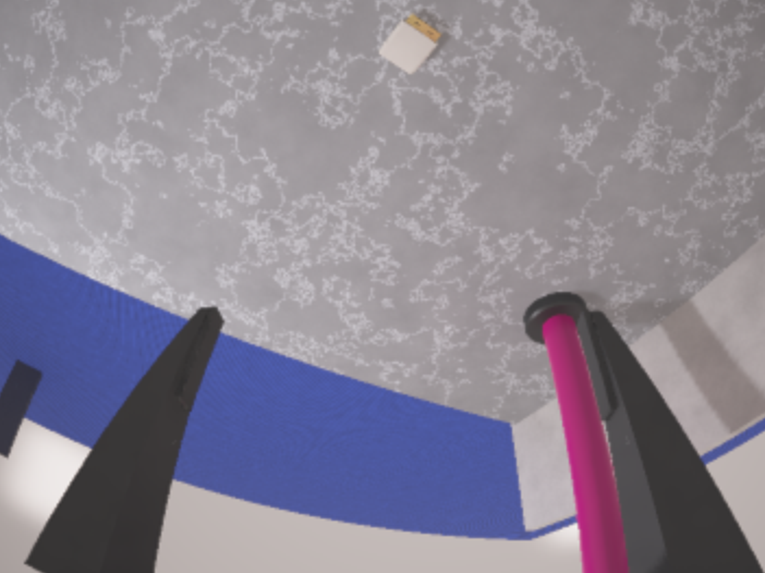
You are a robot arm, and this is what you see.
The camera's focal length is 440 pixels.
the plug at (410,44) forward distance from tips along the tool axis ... 29.2 cm
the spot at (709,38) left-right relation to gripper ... Right
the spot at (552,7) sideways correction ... Right: 10.8 cm
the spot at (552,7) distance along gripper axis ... 30.6 cm
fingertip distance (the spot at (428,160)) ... 32.5 cm
